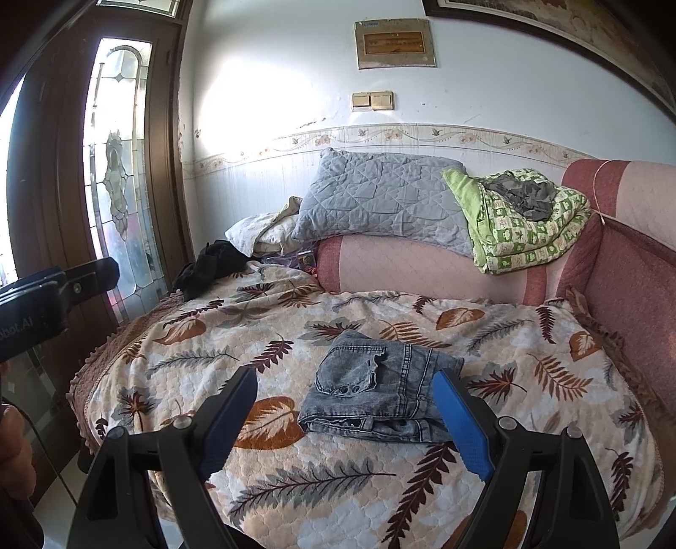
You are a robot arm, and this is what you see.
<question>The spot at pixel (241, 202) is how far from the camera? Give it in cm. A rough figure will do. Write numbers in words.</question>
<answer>one hundred seventeen centimetres</answer>
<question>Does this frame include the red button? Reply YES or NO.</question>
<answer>NO</answer>
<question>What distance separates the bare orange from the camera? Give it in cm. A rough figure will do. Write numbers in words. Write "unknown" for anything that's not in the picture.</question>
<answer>unknown</answer>
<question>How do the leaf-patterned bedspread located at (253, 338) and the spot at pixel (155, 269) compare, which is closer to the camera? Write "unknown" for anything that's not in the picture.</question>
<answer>the leaf-patterned bedspread located at (253, 338)</answer>
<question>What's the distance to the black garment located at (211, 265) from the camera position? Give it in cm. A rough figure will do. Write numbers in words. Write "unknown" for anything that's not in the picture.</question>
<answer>eighty-five centimetres</answer>
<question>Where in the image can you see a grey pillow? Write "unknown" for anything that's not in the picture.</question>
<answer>(380, 202)</answer>
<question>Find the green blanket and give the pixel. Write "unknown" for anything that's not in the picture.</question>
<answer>(524, 220)</answer>
